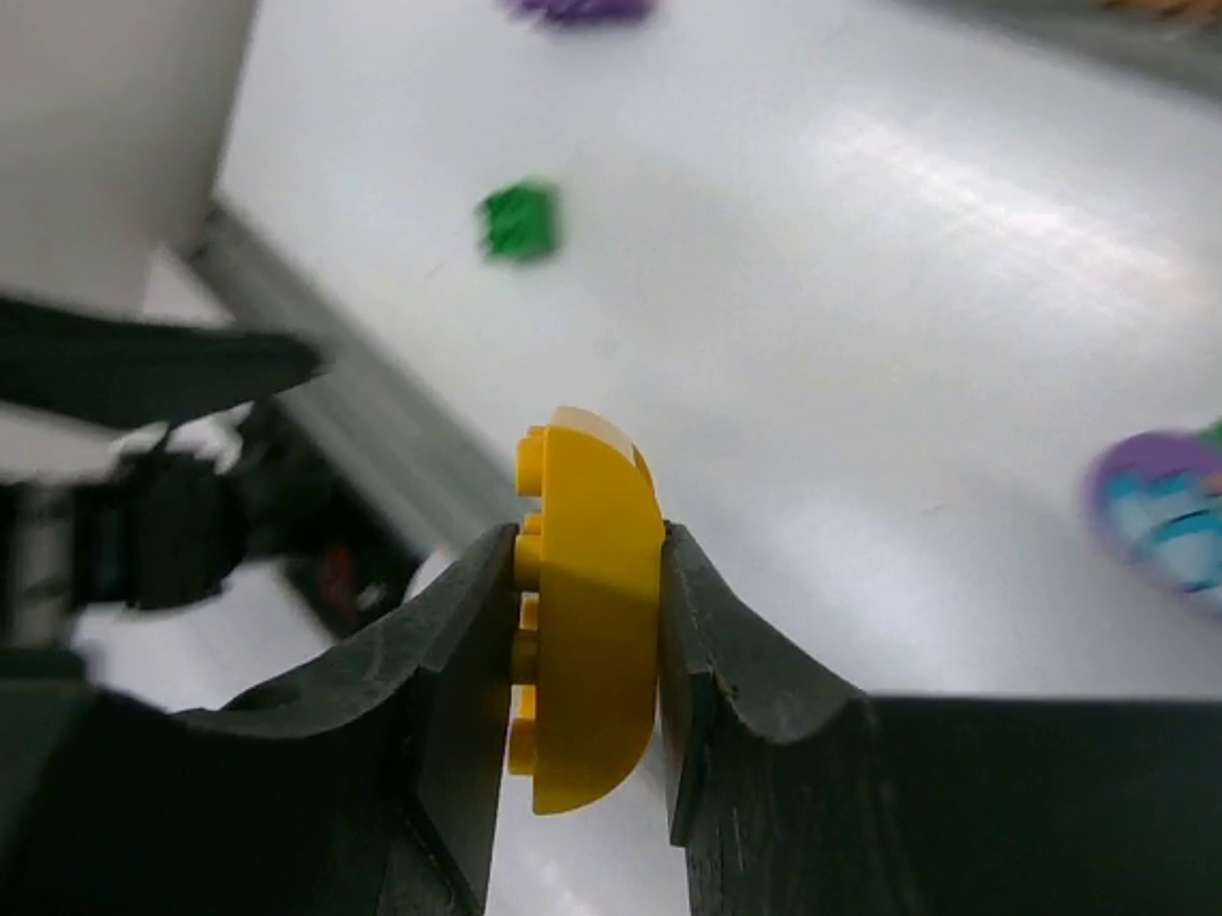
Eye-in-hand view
Q: A shout from the camera bounces off each object. Which of the small green brick seen at x=518, y=219 or the yellow rounded plastic brick seen at x=591, y=634 sends its echo back quicker?
A: the yellow rounded plastic brick
Q: If a scanner read this picture from top to bottom, which of the small green brick seen at x=518, y=219 or the yellow rounded plastic brick seen at x=591, y=634 would get scanned last?
A: the yellow rounded plastic brick
Q: If a flash went off at the camera, which object would its light reach last, the yellow rounded plastic brick seen at x=591, y=634 or the small green brick seen at x=518, y=219?
A: the small green brick
